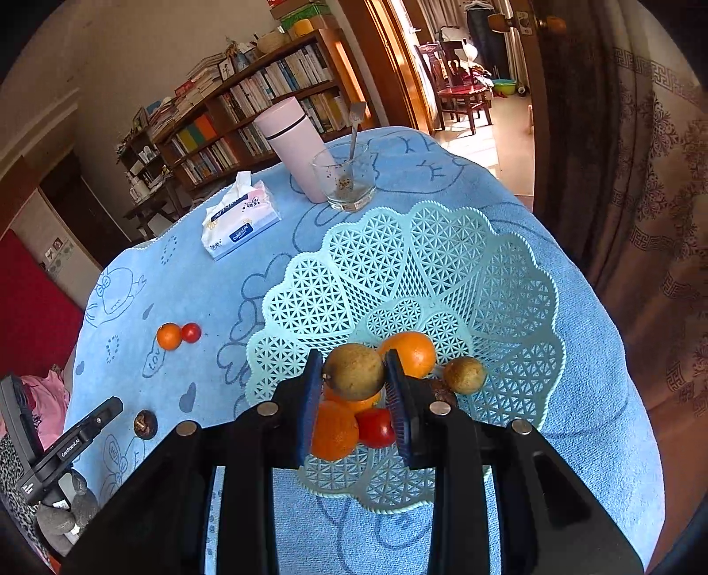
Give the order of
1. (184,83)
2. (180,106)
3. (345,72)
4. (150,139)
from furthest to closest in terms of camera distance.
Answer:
(150,139) > (180,106) > (184,83) > (345,72)

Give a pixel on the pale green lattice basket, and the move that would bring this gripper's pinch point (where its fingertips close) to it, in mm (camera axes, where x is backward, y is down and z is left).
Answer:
(443,266), offset (-84, -56, -74)

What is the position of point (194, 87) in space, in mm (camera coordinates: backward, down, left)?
(-1039, -1166, 901)

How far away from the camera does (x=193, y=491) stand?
4.4 cm

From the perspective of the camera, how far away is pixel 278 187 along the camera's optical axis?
0.465 meters

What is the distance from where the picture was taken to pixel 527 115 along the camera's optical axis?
81.22 inches

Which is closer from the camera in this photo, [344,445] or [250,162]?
[344,445]

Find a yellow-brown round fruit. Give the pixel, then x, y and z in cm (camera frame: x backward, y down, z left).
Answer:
(353, 372), at (-11.4, 3.6, -0.1)

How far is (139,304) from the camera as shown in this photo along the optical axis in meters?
0.432

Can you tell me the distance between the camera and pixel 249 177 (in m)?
0.419

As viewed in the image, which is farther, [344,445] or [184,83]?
[184,83]

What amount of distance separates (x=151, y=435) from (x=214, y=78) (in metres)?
1.606

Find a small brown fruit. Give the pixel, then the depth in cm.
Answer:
(465, 375), 15.1 cm

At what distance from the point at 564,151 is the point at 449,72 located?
2285 millimetres

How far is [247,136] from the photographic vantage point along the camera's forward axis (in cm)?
136.5

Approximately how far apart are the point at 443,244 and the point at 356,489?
18.6 centimetres

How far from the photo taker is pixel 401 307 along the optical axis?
226mm

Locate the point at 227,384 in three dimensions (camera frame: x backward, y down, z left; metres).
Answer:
(-0.248, 0.097, 0.127)

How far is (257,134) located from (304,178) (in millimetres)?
1311

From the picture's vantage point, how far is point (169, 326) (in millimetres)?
306

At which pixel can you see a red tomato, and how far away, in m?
(376, 427), 0.150 m
